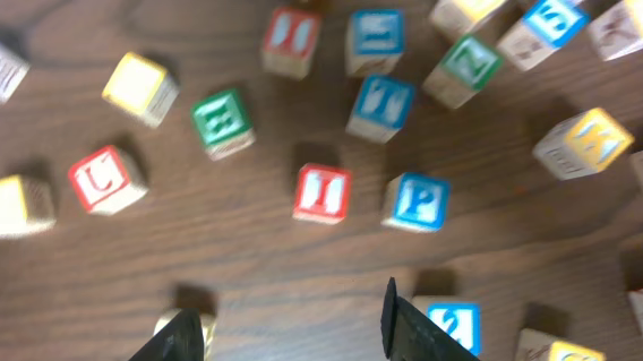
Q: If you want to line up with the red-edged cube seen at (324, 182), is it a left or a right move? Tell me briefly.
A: Right, as far as I can tell.
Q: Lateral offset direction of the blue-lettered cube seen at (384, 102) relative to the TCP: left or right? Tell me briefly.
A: Right for the blue-lettered cube seen at (384, 102).
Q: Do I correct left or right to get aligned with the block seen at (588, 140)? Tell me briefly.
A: Right, as far as I can tell.
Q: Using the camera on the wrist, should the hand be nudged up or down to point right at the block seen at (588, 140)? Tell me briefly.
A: Up, toward the block seen at (588, 140).
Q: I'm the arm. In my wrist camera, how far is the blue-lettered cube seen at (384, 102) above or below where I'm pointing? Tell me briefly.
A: Should be 33 millimetres up.
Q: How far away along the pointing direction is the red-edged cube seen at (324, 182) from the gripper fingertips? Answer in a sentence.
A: It's 136 millimetres.
